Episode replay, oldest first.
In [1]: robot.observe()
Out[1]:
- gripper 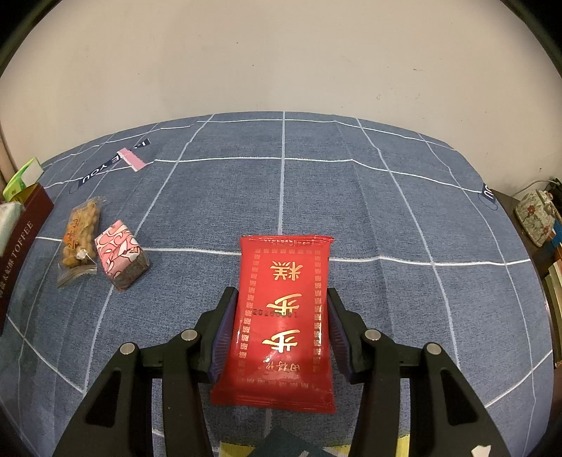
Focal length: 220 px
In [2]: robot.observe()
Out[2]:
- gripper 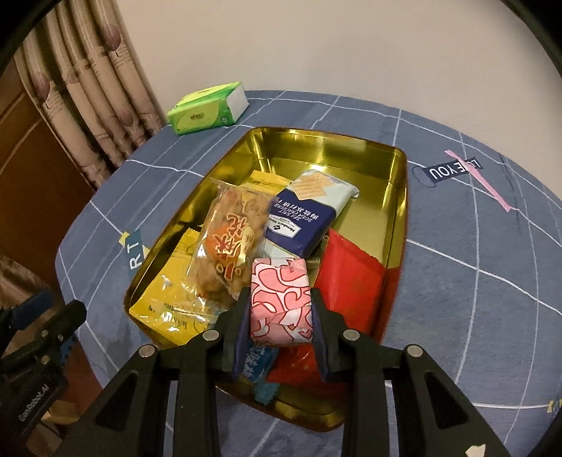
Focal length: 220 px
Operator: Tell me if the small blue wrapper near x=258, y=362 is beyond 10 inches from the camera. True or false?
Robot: False.
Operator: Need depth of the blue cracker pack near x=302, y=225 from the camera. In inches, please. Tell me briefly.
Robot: The blue cracker pack near x=302, y=225 sits about 6.4 inches away.
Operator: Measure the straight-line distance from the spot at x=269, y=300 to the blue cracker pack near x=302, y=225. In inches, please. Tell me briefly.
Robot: Somewhere around 2.9 inches.
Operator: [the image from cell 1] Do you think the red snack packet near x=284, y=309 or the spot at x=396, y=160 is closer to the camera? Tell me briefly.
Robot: Pretty sure it's the red snack packet near x=284, y=309.
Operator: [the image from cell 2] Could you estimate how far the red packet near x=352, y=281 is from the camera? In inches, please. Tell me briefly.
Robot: 5.3 inches.
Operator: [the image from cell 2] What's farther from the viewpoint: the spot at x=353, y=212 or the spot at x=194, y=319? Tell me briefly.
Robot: Probably the spot at x=353, y=212.
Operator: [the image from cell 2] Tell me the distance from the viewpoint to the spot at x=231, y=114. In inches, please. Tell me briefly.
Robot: It's roughly 12.8 inches from the lens.
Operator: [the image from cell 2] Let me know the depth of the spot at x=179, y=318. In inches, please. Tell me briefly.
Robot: 5.0 inches or so.
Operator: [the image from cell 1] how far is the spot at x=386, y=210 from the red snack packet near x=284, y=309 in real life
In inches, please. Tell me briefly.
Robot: 5.2 inches or so.
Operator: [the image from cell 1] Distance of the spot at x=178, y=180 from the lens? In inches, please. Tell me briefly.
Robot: The camera is 7.9 inches from the spot at x=178, y=180.
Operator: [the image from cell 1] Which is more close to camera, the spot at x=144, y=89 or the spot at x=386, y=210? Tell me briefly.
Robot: The spot at x=386, y=210 sits closer.
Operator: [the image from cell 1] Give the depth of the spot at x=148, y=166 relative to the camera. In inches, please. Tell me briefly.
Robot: It's roughly 8.9 inches from the lens.
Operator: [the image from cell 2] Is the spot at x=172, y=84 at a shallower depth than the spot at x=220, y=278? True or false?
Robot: False.
